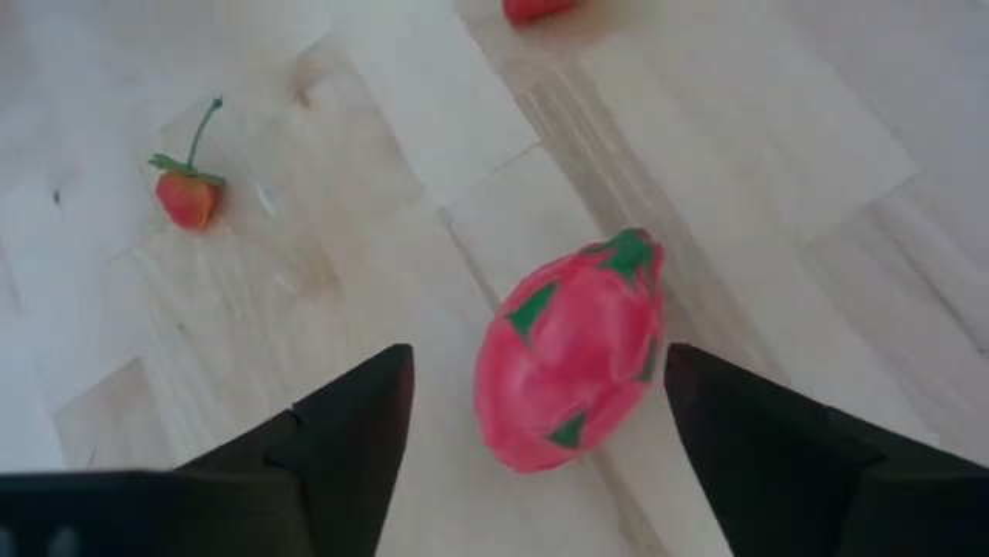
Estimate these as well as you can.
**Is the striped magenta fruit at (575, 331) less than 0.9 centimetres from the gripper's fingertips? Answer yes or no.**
No

